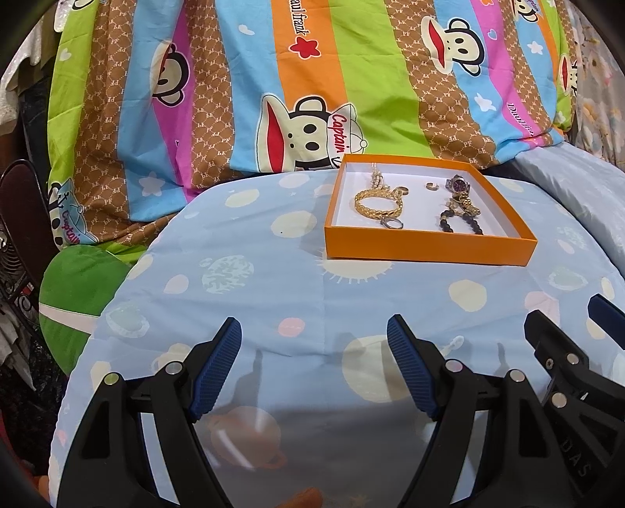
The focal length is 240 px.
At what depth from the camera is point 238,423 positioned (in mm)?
112

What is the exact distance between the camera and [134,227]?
41.9 cm

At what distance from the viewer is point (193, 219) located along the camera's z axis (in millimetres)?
305

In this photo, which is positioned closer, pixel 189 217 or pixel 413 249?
pixel 413 249

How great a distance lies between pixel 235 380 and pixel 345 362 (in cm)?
7.2

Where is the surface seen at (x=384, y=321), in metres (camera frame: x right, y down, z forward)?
(0.050, 0.047, 0.157)

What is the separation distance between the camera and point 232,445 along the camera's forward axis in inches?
3.97

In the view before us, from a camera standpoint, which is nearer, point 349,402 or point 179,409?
point 179,409

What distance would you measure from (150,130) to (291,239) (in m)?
0.46

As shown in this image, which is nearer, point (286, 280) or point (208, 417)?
point (208, 417)

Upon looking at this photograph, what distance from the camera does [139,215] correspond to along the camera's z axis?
0.42m

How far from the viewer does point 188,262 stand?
0.765 ft

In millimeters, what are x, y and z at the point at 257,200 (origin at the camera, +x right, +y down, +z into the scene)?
(-74, -73, 318)

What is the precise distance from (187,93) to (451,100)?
61.7cm

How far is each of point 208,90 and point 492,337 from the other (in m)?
0.65

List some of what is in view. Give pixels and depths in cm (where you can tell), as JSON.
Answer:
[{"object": "dark chair", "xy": [19, 210]}, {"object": "gold chain bracelet", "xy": [375, 205]}, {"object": "wristwatch", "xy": [456, 185], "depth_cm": 28.0}, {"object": "small silver ring", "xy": [392, 223]}, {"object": "bright striped cartoon-monkey blanket", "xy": [273, 77], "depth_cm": 37.6}, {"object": "green cushion", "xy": [74, 289]}]

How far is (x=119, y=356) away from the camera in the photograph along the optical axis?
5.71 inches

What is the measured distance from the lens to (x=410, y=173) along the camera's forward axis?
33.4 centimetres
